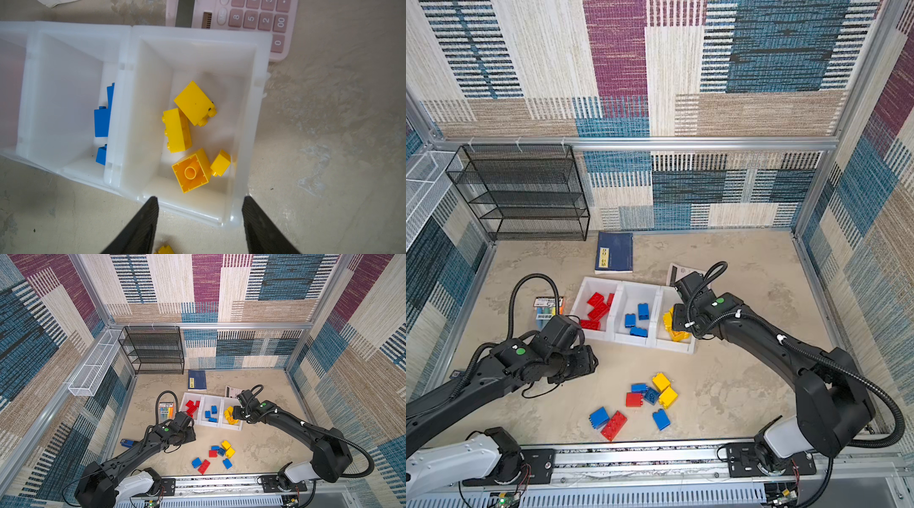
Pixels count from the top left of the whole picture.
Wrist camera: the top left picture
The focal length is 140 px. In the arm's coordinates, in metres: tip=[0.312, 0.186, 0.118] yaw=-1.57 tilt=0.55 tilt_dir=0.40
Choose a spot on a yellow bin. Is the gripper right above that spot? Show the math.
Yellow bin: at (151, 105)
Spot straight below the gripper: (212, 176)
Error right in the image: about -0.067 m
Error up in the image: about 0.073 m
Image right, in the arm's axes = (cos(yaw), sin(yaw)) = (cos(-1.57), sin(-1.57)) = (0.001, -1.000)
Image up, in the arm's axes = (-sin(yaw), cos(yaw)) = (1.000, 0.001)
Move = error right * image right + error up * image up = -0.067 * (0.001, -1.000) + 0.073 * (1.000, 0.001) = (0.073, 0.067) m
New position = tip + move = (0.312, 0.186) + (0.073, 0.067) = (0.385, 0.253) m
Length of the move = sqrt(0.073^2 + 0.067^2) = 0.099 m
Lined up (within 0.02 m)? 0.099 >= 0.02, so no
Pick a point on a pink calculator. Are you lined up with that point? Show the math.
Pink calculator: at (241, 21)
Spot straight below the gripper: (212, 176)
Error right in the image: about 0.033 m
Error up in the image: about 0.164 m
Image right, in the arm's axes = (cos(yaw), sin(yaw)) = (cos(-1.57), sin(-1.57)) = (0.001, -1.000)
Image up, in the arm's axes = (-sin(yaw), cos(yaw)) = (1.000, 0.001)
Move = error right * image right + error up * image up = 0.033 * (0.001, -1.000) + 0.164 * (1.000, 0.001) = (0.164, -0.033) m
New position = tip + move = (0.312, 0.186) + (0.164, -0.033) = (0.476, 0.153) m
Length of the move = sqrt(0.164^2 + (-0.033)^2) = 0.167 m
Lined up (within 0.02 m)? 0.167 >= 0.02, so no
